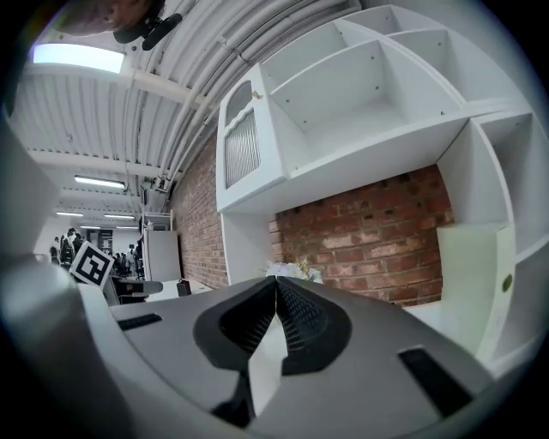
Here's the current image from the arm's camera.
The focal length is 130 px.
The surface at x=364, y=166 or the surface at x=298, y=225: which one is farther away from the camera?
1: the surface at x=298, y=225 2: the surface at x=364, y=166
1: the surface at x=298, y=225
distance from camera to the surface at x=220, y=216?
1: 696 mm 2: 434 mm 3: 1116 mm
3: 1116 mm
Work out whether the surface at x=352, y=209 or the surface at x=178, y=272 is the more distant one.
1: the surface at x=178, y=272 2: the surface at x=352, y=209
1: the surface at x=178, y=272
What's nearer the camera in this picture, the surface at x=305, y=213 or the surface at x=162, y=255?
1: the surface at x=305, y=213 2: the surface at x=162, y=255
1: the surface at x=305, y=213
